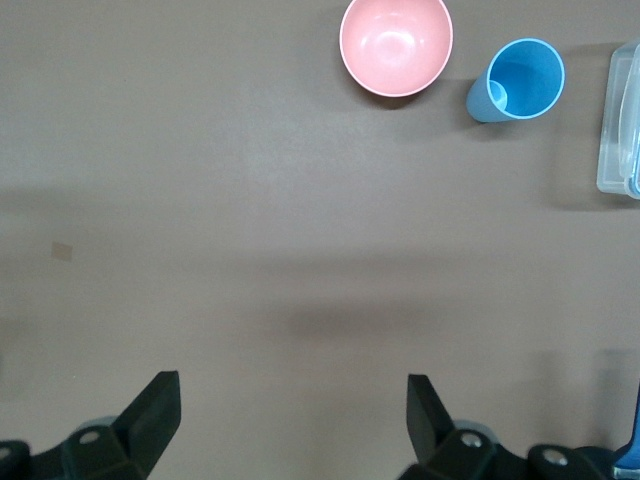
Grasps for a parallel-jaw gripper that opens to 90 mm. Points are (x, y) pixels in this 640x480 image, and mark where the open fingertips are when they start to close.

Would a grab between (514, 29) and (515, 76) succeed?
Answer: Yes

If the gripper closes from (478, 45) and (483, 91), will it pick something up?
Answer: No

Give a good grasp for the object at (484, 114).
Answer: [[477, 69], [536, 119]]

